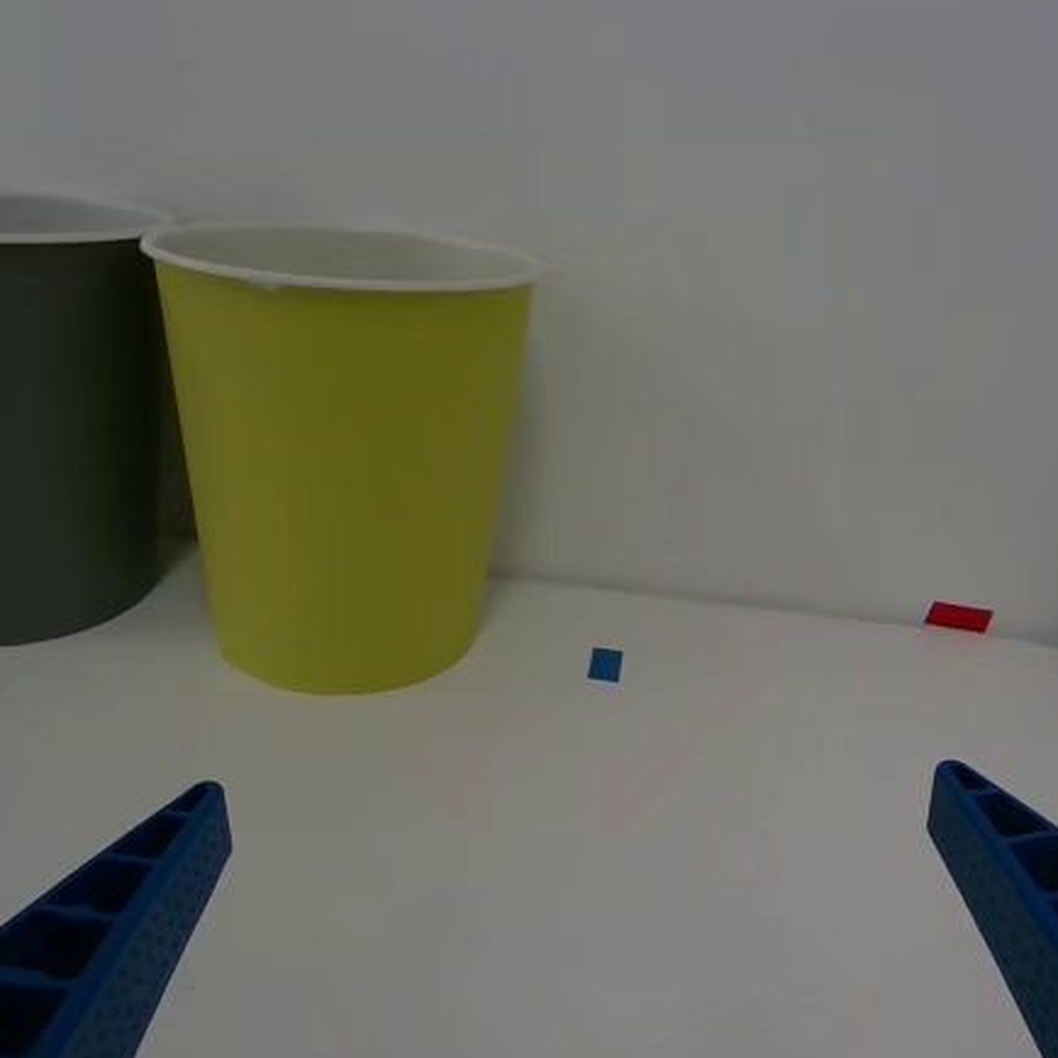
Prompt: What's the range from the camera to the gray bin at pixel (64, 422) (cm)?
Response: 51.3 centimetres

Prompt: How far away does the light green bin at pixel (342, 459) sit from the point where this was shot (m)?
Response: 0.465 metres

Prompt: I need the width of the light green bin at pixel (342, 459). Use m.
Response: 0.169 metres

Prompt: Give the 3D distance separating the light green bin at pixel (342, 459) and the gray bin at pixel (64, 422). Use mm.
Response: 171 millimetres

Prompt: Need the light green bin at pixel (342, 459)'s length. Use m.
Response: 0.279 metres

